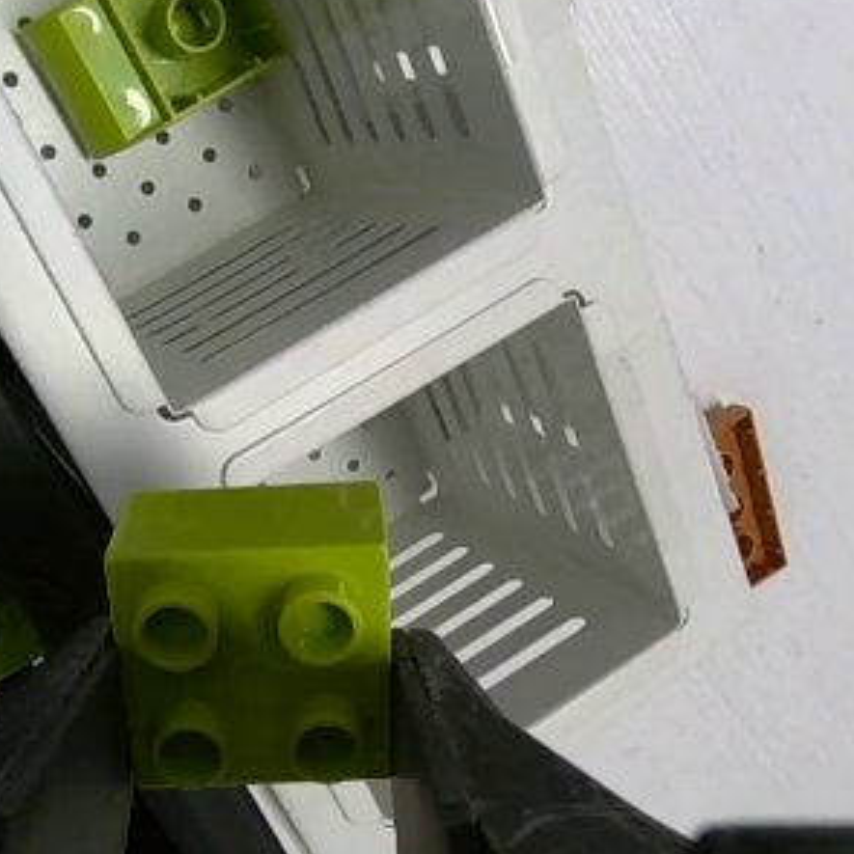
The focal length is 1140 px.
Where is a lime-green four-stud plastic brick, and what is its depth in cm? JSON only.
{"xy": [247, 592], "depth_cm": 13.2}
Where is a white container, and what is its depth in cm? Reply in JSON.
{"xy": [400, 259], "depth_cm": 20.0}
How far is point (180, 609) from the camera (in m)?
0.13
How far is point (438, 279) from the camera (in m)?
0.19
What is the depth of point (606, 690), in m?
0.23
